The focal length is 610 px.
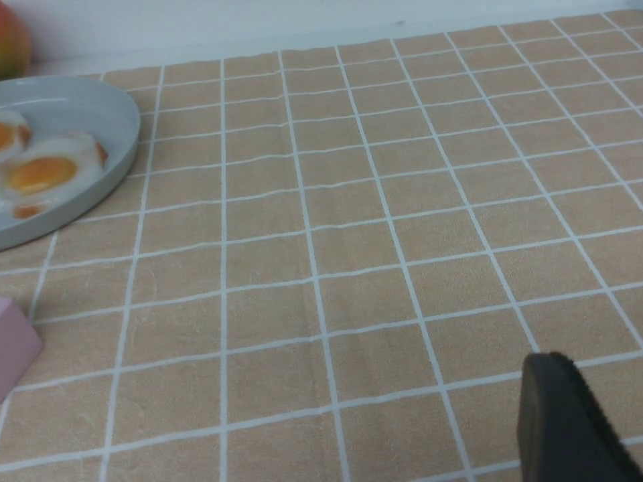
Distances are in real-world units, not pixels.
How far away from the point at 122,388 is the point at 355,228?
147mm

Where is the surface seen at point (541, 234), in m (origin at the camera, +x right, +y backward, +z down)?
(0.121, -0.327, -0.004)

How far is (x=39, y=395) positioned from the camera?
0.936 feet

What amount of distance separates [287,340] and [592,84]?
307 millimetres

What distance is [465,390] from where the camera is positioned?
25.9 centimetres

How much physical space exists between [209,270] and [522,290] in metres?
0.17

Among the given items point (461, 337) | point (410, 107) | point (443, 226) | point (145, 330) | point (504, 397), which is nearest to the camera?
point (504, 397)

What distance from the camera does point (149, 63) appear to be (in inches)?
20.90

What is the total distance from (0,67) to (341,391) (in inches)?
15.17

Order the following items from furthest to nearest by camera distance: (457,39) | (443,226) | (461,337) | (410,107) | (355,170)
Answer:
(457,39), (410,107), (355,170), (443,226), (461,337)

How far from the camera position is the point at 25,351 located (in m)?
0.29

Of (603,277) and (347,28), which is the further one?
(347,28)

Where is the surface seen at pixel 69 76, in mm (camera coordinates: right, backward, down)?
(-188, -479, -124)

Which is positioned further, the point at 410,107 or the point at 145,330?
the point at 410,107

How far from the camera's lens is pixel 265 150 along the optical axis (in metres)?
0.42

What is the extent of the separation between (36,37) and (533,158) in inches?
16.74

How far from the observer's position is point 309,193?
376mm

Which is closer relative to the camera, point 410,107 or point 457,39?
point 410,107

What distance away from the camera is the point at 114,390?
282 mm

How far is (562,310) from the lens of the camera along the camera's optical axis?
286 mm

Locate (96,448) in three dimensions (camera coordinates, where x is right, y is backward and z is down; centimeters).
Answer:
(-9.3, -26.1, 8.7)

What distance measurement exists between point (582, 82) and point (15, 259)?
39.5 cm

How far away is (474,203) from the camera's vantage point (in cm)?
35.3
